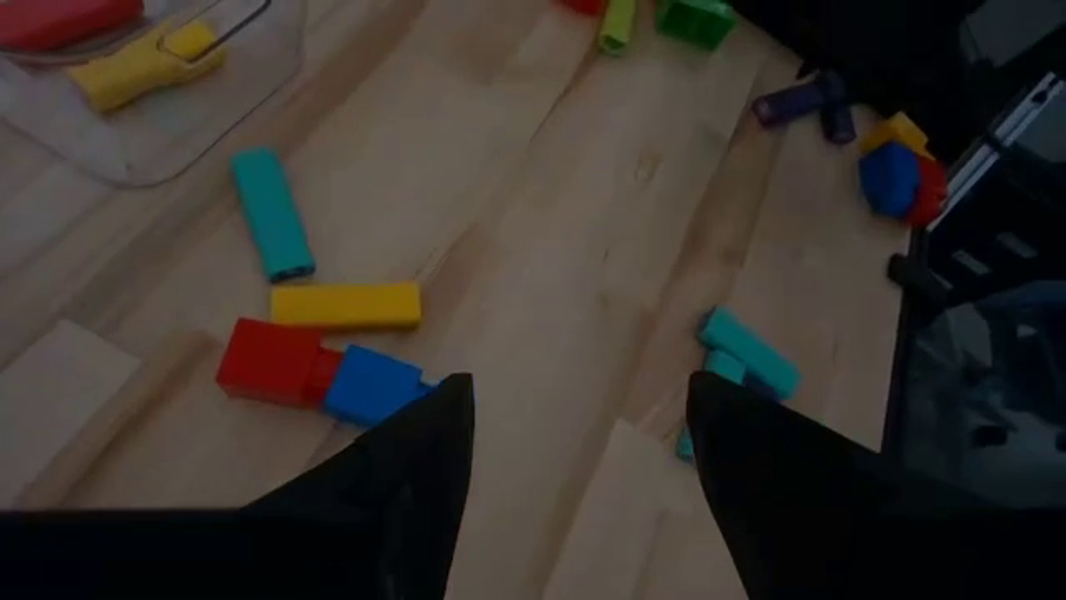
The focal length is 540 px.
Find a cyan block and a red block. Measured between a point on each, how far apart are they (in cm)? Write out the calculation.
Cyan block: at (727, 335), depth ≈ 36.3 cm
Red block: at (278, 367), depth ≈ 25.0 cm
Difference across the image ≈ 24.8 cm
Depth difference = 36.3 - 25.0 = 11.3 cm
Total distance = √(difference across the image² + depth difference²) = √(24.8² + 11.3²) = 27.3 cm
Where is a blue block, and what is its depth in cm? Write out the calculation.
Location: (890, 177)
Edge pixels: (890, 142), (890, 215)
Size in the image = 215 - 142 = 73 px
True size ≈ 6.7 cm
Distance = focal length · true size / size in the image = 540 · 6.7 / 73 = 49.6 cm
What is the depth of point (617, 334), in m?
0.353
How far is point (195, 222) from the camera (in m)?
0.290
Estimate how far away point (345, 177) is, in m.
0.328
